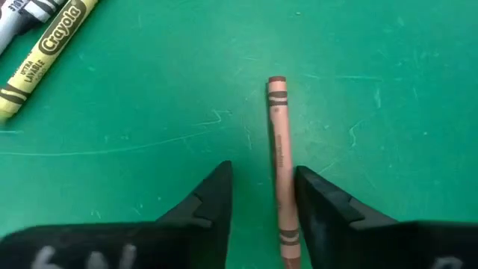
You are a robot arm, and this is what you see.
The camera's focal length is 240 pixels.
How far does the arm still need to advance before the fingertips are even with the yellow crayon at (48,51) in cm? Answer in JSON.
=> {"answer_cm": 1.1}
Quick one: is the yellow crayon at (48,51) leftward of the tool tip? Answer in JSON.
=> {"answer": true}
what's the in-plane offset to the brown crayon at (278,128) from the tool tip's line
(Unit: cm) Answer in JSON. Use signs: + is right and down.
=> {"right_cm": 0.5, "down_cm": -2.2}
